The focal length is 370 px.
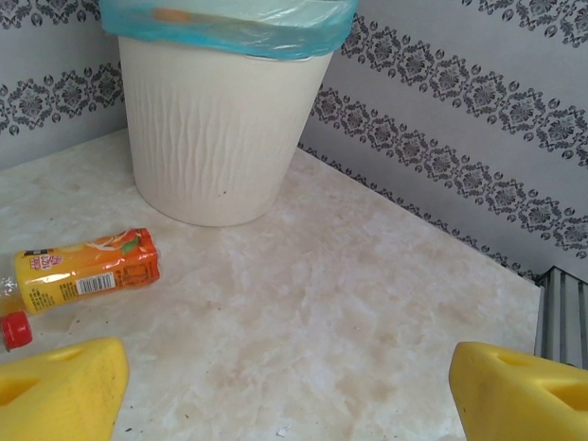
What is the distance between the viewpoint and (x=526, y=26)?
0.514 meters

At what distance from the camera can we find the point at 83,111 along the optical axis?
0.565 metres

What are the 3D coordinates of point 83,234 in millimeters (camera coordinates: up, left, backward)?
(-17, 257, -448)

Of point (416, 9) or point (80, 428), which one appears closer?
point (80, 428)

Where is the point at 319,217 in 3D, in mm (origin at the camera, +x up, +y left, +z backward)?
(5, -40, -587)

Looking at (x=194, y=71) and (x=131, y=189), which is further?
(x=131, y=189)

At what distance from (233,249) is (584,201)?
1.769 ft

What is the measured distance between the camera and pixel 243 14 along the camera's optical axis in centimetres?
31.7

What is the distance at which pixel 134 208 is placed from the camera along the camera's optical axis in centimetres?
50.0

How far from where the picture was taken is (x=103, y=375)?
0.082m

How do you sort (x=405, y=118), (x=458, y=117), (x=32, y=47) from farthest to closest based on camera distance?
(x=405, y=118)
(x=458, y=117)
(x=32, y=47)

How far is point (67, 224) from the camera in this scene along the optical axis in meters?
0.452

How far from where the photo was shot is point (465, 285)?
557 mm

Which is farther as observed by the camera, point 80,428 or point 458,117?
point 458,117

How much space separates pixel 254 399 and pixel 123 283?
176mm

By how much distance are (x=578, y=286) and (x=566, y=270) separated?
30 millimetres

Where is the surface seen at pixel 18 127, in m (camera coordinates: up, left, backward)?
(0.127, 0.374, -0.493)

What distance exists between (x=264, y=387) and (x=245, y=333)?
6.2 centimetres

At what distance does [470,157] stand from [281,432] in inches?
20.65

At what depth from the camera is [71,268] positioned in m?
0.346

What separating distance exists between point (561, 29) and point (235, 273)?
1.752 ft

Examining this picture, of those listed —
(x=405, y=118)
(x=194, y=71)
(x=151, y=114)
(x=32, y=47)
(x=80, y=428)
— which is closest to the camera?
(x=80, y=428)

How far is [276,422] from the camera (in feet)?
1.141
